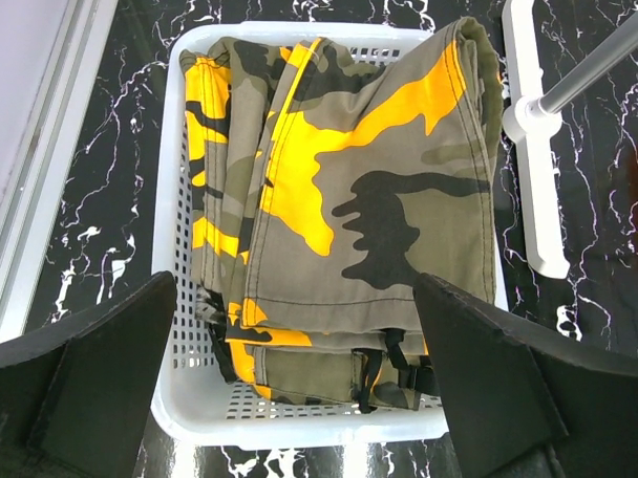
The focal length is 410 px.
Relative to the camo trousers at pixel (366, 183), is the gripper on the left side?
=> Yes.
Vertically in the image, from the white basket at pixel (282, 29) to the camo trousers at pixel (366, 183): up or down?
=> Down.
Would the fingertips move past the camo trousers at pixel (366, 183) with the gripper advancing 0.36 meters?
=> Yes.
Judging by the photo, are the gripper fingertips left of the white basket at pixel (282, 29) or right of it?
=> Right.
